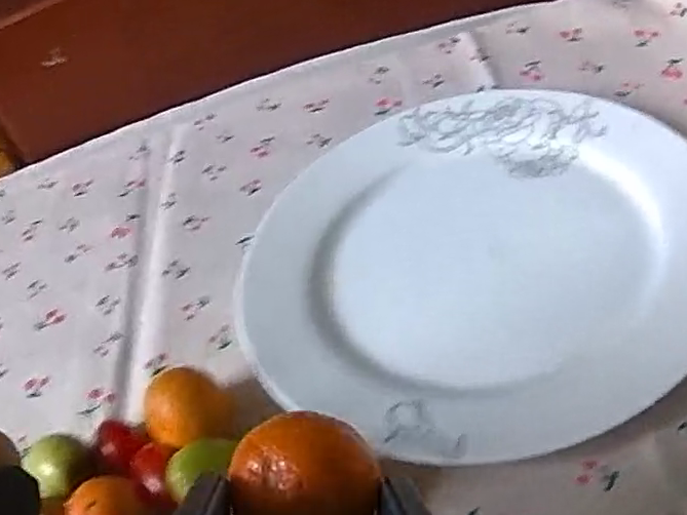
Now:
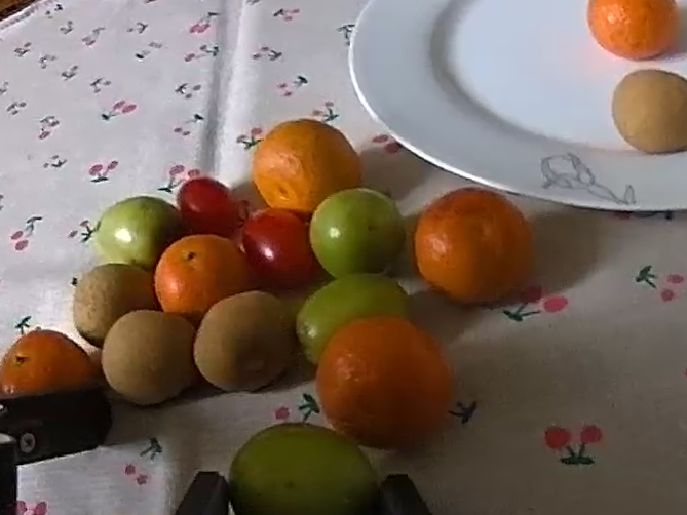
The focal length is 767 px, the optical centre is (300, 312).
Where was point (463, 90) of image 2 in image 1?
[335, 323]
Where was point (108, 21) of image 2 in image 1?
[44, 213]
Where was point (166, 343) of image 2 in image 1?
out of view
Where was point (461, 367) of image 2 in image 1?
out of view
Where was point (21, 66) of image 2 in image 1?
out of view
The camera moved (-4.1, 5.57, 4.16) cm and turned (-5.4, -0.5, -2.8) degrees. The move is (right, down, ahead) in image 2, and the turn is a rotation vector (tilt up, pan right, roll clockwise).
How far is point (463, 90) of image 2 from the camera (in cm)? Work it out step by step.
Same point in image 1: (335, 323)
Lens distortion: too large to triangulate
Depth by eye ≈ 26.2 cm
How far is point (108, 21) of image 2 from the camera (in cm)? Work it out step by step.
Same point in image 1: (44, 213)
Lens distortion: too large to triangulate
Depth by eye ≈ 40.7 cm
